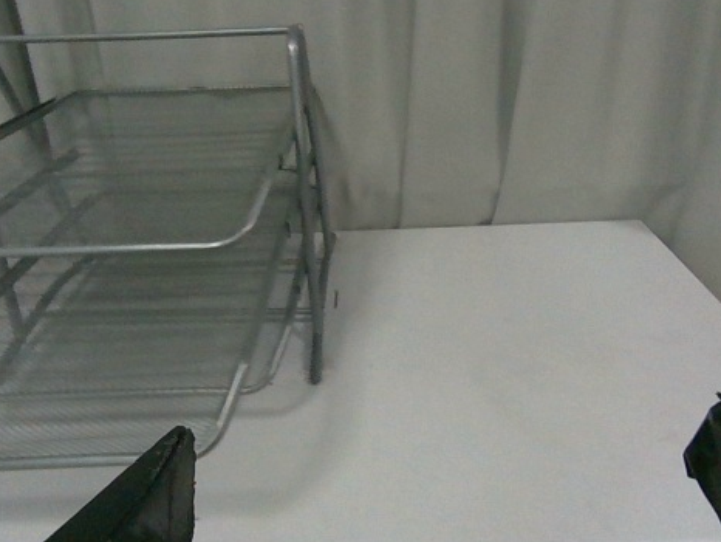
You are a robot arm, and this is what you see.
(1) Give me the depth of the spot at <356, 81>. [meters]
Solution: Approximately 0.657 m
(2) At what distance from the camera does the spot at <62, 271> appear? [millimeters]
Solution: Approximately 677 mm
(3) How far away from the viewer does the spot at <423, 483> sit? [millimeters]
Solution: Approximately 418 mm
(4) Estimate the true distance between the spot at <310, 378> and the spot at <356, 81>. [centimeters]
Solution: Approximately 32.4 cm
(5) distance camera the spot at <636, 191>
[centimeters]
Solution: Approximately 72.7 cm
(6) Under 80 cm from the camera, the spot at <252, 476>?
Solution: Yes
